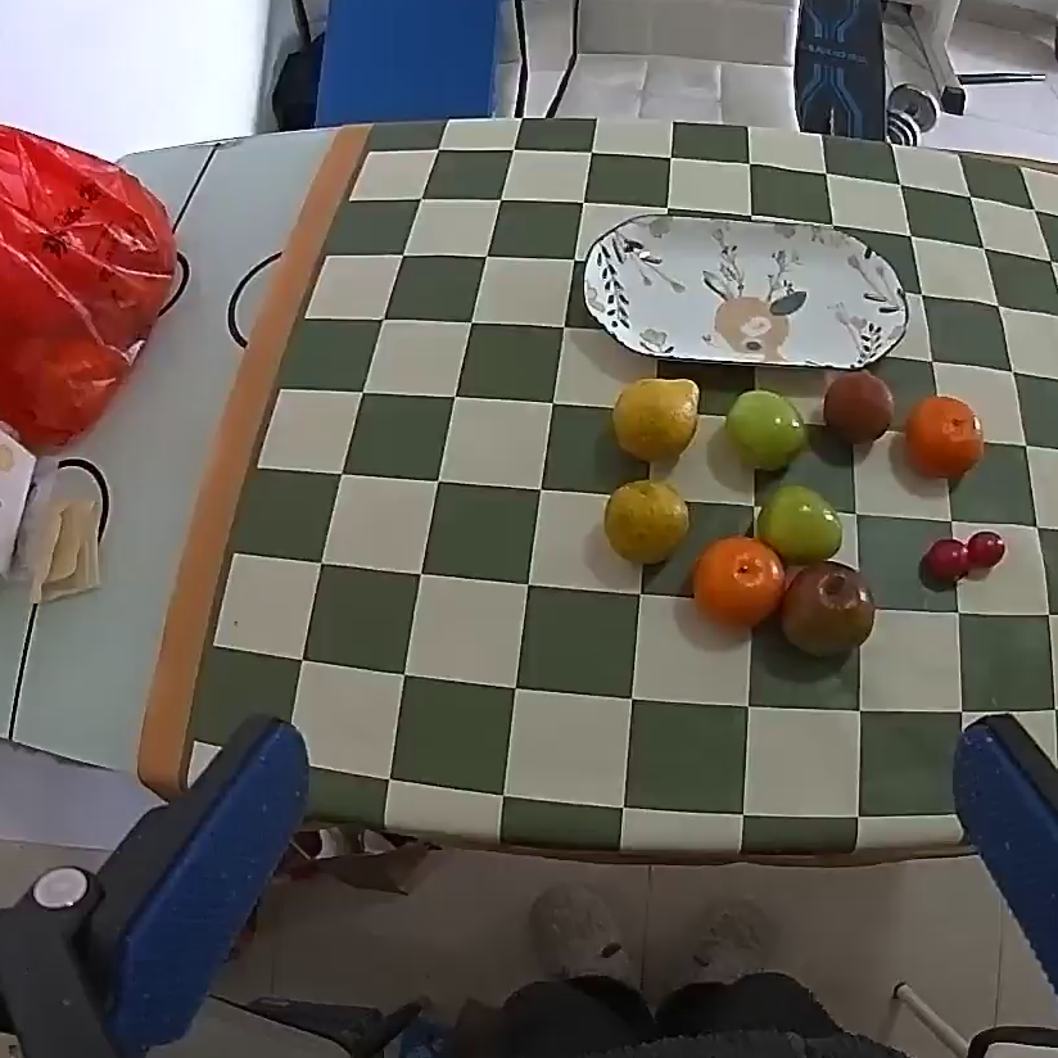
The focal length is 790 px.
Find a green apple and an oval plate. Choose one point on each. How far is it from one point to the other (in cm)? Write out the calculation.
Green apple: at (764, 430), depth ≈ 55.2 cm
Oval plate: at (620, 261), depth ≈ 65.2 cm
Gap in the image plane ≈ 18.5 cm
Depth gap = 65.2 − 55.2 = 10.0 cm
Straight-line distance = √(gap in the image plane² + depth gap²) = √(18.5² + 10.0²) = 21.0 cm
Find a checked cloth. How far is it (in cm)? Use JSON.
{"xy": [466, 633], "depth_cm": 52.6}
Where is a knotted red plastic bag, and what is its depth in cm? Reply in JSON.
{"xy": [30, 274], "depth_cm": 47.6}
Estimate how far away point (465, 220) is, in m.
0.691
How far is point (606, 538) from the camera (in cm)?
55.9
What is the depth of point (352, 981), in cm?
98.1
